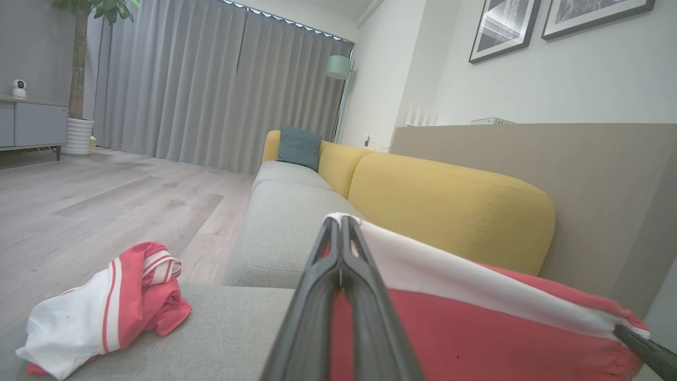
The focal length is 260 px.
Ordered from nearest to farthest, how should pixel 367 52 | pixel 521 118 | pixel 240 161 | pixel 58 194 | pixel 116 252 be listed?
pixel 116 252 < pixel 521 118 < pixel 58 194 < pixel 367 52 < pixel 240 161

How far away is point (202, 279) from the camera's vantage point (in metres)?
1.057

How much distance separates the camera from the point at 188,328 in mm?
336

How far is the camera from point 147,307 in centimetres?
30.8

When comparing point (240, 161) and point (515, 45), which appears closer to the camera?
point (515, 45)

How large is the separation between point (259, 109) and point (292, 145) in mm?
1148

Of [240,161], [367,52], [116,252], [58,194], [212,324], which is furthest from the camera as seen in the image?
[240,161]

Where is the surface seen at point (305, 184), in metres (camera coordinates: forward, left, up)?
(1.682, 0.212, 0.112)

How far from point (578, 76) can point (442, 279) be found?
55.40 inches

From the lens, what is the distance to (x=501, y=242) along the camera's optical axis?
698mm

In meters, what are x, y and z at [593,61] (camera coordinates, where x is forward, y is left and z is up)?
(0.967, -1.016, 0.558)

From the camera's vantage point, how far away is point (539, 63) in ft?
3.920

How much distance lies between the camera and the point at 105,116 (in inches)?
120.82

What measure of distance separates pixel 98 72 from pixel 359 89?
10.271ft

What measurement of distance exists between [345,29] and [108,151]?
11.199 feet

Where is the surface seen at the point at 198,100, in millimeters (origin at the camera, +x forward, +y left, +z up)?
(3284, 1795, 1306)

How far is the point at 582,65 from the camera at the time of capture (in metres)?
1.006

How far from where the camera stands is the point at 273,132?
2.817 metres

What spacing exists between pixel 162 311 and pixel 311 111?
364.8 centimetres

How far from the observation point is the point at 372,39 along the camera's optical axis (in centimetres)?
287.5

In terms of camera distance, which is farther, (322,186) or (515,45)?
(322,186)

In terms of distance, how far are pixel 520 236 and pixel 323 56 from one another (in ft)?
11.897

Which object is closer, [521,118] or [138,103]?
[521,118]
